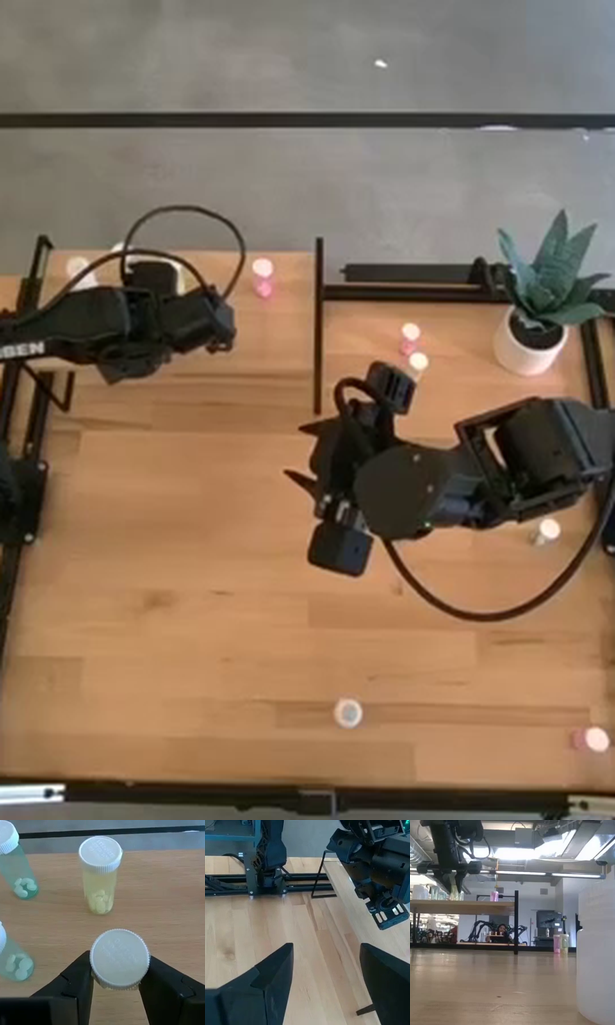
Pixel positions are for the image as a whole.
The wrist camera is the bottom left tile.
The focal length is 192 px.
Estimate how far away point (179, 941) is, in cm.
15.6
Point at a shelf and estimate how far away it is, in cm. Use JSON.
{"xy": [190, 897], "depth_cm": 17.3}
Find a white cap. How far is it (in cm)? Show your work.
Location: (101, 981)
Opposite edges: (89, 959), (150, 959)
Apparent size = 150 − 89 = 61 px
True size ≈ 2.8 cm
Distance from the camera = focal length × true size ÷ apparent size = 192 × 2.8 ÷ 61 = 8.8 cm
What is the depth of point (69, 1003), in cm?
5.8
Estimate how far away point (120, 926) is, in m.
0.162
